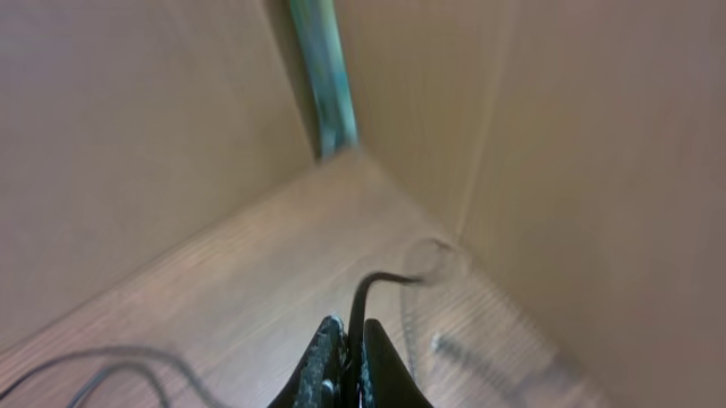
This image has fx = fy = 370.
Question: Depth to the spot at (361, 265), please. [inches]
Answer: 18.0in.

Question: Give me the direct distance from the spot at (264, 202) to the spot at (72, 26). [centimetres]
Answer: 29.3cm.

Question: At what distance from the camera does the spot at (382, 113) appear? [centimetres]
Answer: 42.8cm.

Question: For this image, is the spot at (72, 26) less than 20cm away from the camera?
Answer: No.

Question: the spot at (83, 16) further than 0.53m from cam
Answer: No.

